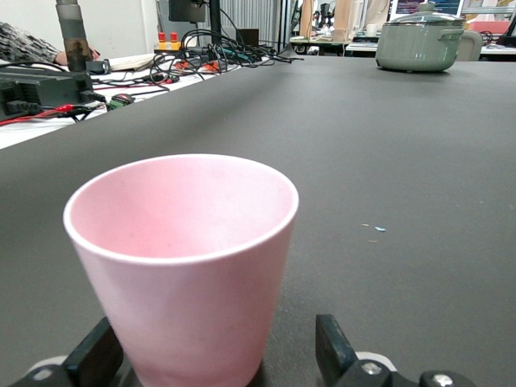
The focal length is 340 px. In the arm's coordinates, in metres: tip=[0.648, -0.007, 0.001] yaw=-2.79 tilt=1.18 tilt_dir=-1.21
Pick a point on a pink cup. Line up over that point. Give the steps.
Pink cup: at (180, 237)
Going straight down, the gripper lands at: (220, 338)
Gap right in the image: about -0.017 m
Gap up in the image: about 0.013 m
Image right, in the arm's axes = (cos(yaw), sin(yaw)) = (cos(-2.79), sin(-2.79)) = (-0.939, -0.344)
Image up, in the arm's axes = (-sin(yaw), cos(yaw)) = (0.344, -0.939)
Move = gap right * image right + gap up * image up = -0.017 * (-0.939, -0.344) + 0.013 * (0.344, -0.939) = (0.020, -0.006) m
Goal = tip + move = (0.648, -0.007) + (0.020, -0.006) = (0.668, -0.013) m
Length of the move = sqrt(0.020^2 + (-0.006)^2) = 0.021 m
Lined up before the move (within 0.02 m)? 0.021 >= 0.02, so no
